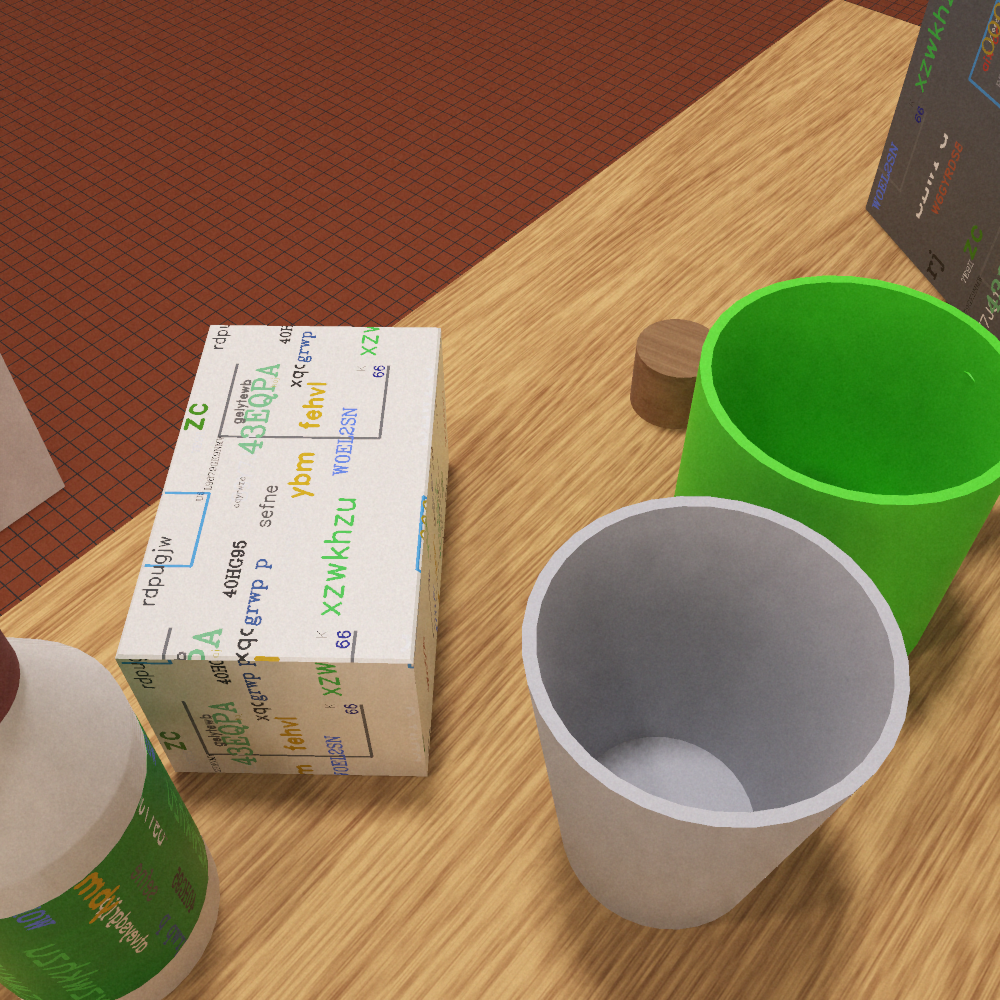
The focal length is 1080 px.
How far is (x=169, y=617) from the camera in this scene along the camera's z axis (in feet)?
0.878

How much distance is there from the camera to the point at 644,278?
0.449 meters

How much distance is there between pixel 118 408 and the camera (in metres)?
1.519

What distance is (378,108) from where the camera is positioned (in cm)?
201.2

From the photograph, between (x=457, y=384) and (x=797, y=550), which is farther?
(x=457, y=384)

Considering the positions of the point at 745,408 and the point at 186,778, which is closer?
the point at 186,778

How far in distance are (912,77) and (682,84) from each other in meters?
1.762

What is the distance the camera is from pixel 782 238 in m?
0.466

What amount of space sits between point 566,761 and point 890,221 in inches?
13.27

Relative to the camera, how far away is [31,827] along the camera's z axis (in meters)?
0.199

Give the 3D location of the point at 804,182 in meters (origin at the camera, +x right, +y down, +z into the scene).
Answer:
(0.139, -0.145, 0.492)

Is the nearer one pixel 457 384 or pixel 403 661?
pixel 403 661

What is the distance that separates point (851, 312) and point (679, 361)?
75 mm

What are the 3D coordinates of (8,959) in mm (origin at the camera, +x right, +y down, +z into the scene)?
(-103, 96, 226)

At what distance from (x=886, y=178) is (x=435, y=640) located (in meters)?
0.286

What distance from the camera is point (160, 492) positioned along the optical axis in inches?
55.92

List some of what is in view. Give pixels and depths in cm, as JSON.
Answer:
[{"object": "cup", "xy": [704, 698], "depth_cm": 29.6}]

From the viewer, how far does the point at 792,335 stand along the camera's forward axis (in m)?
0.324
